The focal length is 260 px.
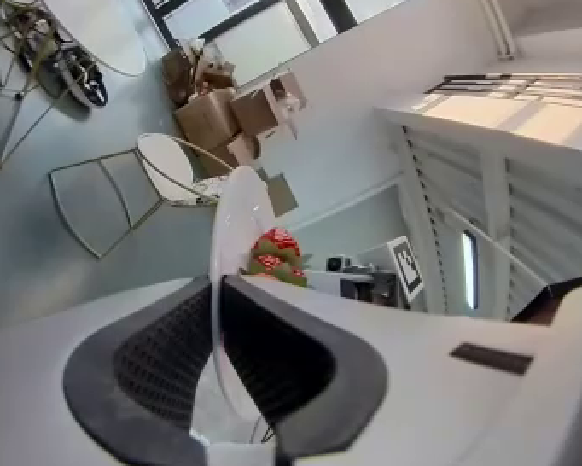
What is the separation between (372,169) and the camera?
4119mm

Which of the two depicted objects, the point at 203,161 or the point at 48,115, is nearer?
the point at 48,115

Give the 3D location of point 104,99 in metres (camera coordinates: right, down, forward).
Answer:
(-1.082, -0.746, 1.107)

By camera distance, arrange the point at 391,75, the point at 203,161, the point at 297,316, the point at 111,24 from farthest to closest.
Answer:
the point at 391,75 → the point at 203,161 → the point at 111,24 → the point at 297,316

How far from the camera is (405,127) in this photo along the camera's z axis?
3687mm

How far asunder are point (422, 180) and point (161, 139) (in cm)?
410.5

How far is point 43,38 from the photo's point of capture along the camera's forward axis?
0.655 m

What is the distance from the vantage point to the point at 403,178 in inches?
166.88

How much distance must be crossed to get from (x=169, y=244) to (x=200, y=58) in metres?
2.394

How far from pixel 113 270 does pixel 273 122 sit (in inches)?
86.72

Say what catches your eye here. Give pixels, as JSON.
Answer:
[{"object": "plate", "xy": [238, 229]}]

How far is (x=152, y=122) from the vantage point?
1903mm

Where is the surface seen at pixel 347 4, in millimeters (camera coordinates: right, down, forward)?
(1096, -3268, 2980)

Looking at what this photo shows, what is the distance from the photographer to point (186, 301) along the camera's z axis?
0.301ft

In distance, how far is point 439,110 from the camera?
246.7 cm

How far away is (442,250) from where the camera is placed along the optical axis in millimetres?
4339

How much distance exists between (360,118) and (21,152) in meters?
3.980

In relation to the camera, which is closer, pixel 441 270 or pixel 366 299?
pixel 366 299
